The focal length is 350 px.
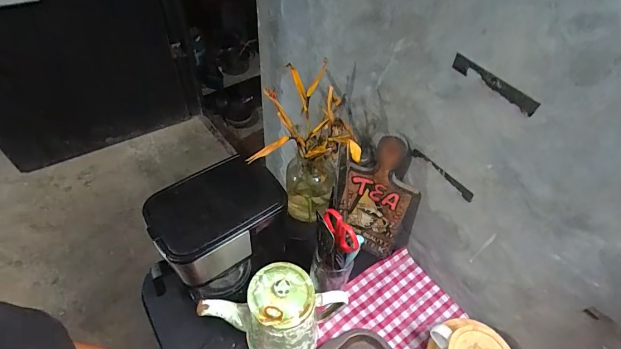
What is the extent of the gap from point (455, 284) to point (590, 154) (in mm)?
392

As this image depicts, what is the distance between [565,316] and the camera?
530 millimetres

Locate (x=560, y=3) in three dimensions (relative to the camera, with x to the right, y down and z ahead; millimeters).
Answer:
(255, -175, 360)

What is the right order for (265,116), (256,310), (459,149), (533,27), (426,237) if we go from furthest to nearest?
(265,116) > (426,237) > (459,149) > (256,310) > (533,27)

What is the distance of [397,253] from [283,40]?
56.9cm

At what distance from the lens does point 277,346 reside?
545 mm

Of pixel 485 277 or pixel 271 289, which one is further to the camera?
pixel 485 277

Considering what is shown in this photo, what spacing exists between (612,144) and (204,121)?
194.8 cm

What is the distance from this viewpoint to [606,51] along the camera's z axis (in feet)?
1.125

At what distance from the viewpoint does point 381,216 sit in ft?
2.364

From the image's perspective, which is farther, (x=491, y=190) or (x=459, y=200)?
(x=459, y=200)

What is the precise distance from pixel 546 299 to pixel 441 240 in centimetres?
18.7

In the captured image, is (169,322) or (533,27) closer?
(533,27)

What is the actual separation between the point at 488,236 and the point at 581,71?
0.969 feet

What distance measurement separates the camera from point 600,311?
18.94 inches

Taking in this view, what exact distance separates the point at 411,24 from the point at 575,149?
0.272 meters

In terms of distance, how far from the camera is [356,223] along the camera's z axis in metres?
0.763

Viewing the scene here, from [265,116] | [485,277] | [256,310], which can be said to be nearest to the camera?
[256,310]

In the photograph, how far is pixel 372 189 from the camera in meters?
0.697

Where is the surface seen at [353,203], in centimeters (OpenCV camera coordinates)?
(8.9, 6.1, 73.4)

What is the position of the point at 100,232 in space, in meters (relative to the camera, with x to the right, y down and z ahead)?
(-0.939, 0.258, 1.580)

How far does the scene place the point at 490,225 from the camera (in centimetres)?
56.3

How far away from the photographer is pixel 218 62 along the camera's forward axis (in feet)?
8.182
